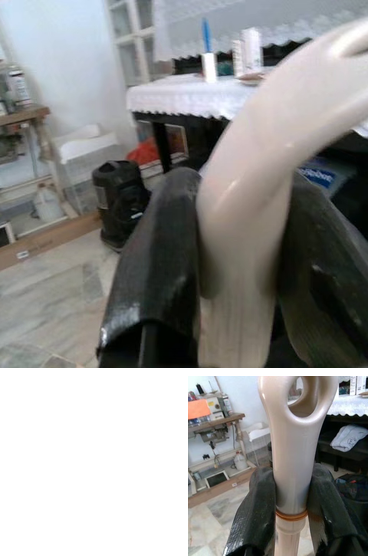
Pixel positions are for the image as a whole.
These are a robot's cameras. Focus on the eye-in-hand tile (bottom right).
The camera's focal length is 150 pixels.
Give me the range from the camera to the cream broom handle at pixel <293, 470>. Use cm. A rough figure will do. About 7 centimetres from the camera.
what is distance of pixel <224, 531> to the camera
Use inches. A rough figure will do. It's 45 inches away.
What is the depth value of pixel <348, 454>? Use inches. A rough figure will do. Maybe 40 inches.
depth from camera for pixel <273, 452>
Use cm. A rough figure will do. Close to 7 centimetres.
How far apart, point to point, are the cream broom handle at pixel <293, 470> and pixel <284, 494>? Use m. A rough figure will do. Around 0.02 metres, point to point.
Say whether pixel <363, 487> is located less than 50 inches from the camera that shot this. yes
